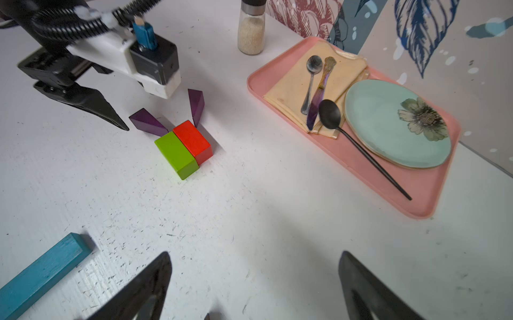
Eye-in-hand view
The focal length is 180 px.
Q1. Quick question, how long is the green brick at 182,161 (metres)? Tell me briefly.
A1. 0.066 meters end to end.

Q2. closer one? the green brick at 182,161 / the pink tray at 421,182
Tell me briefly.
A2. The green brick is nearer the lens.

